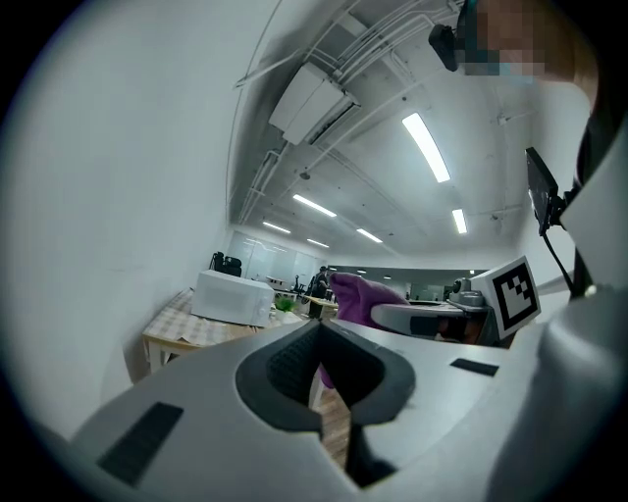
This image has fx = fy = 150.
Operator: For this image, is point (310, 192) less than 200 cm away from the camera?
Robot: Nope.
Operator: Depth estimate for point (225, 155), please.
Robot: From where the picture was taken, point (225, 155) is about 122.1 cm away.
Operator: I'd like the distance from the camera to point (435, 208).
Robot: From the viewpoint of this photo, point (435, 208) is 303.4 cm away.
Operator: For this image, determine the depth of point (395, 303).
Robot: Point (395, 303) appears at a camera distance of 16.2 cm.
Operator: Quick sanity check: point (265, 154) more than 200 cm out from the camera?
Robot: Yep.
